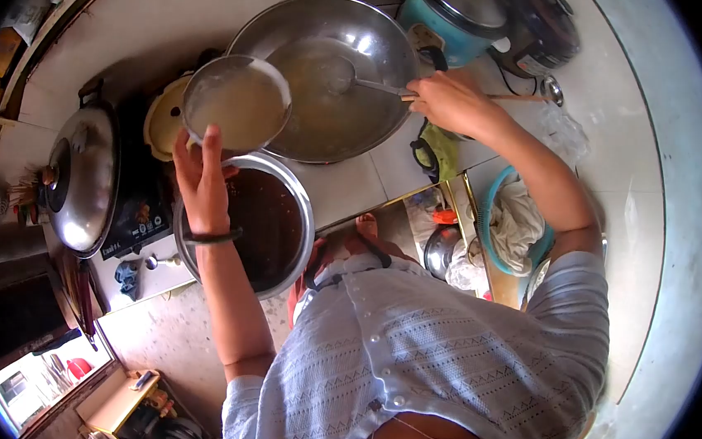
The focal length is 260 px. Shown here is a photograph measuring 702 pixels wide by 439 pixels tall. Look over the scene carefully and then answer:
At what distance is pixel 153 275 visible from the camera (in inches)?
21.06

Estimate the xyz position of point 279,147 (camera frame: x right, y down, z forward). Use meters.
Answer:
(-0.131, -0.132, 0.445)

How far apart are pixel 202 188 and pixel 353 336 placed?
0.703 feet

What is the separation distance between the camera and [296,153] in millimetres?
458

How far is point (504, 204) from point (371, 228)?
0.906 metres

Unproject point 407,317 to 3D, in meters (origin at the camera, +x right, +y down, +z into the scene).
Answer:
(0.057, 0.098, 0.239)

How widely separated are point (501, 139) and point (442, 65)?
0.688ft

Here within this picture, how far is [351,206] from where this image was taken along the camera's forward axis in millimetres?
589

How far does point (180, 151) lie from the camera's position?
23.5 centimetres

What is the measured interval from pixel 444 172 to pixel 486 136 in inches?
13.16

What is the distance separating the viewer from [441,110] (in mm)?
275

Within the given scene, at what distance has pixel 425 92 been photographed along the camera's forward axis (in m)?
0.282

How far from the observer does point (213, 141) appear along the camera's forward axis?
0.214 meters

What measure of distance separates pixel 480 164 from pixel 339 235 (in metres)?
0.918

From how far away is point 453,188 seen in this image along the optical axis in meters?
1.057

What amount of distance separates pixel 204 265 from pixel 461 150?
603 mm

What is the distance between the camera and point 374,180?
23.39 inches

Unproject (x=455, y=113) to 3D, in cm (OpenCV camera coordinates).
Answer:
(12.3, -12.2, 26.1)
